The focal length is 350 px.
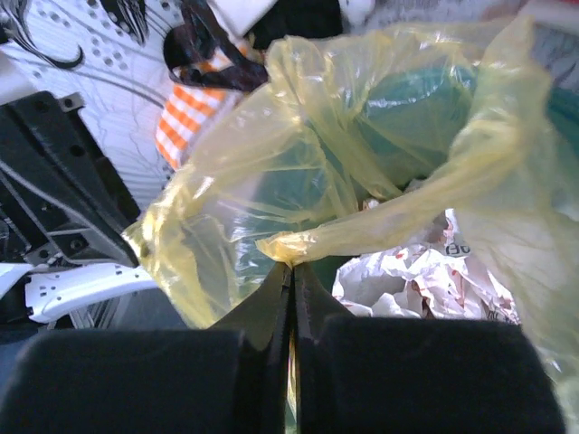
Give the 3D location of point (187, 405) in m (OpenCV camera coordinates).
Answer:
(-0.009, 0.016, 0.030)

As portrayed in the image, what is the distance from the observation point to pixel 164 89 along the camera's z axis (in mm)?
759

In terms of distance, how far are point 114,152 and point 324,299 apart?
78.4 centimetres

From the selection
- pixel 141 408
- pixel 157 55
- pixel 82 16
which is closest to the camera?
pixel 141 408

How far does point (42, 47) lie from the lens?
584 mm

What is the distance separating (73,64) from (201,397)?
769mm

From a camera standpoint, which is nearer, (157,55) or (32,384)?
(32,384)

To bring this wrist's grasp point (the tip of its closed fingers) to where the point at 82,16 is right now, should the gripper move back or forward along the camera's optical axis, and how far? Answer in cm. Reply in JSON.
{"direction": "forward", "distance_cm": 45.0}

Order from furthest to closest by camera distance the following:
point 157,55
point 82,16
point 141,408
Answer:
point 157,55 > point 82,16 > point 141,408

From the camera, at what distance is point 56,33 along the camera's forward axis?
23.13 inches

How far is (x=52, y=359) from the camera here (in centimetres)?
3.3

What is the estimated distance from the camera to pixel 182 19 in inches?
27.94

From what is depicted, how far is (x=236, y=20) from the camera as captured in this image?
2.047 ft

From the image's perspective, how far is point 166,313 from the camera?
79.7 cm

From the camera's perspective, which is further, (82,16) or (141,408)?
(82,16)

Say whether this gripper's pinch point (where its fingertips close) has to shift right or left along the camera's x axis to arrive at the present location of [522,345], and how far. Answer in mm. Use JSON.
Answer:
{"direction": "right", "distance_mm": 23}

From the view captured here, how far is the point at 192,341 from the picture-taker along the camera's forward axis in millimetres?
34

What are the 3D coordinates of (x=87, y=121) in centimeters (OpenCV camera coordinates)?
(-40.2, -19.9, 68.8)

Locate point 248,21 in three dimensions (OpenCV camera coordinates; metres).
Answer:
(-0.075, -0.352, 0.611)

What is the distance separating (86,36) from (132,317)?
2.046ft

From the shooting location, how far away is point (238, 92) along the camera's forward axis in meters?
0.664

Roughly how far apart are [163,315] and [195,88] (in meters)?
0.500

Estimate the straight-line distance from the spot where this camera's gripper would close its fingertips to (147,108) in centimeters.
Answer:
73.1

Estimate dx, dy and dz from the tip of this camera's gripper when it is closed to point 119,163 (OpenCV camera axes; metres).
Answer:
(-0.379, -0.149, 0.626)

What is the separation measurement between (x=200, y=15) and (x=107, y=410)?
72.3 cm

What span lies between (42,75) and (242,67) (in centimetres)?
34.7
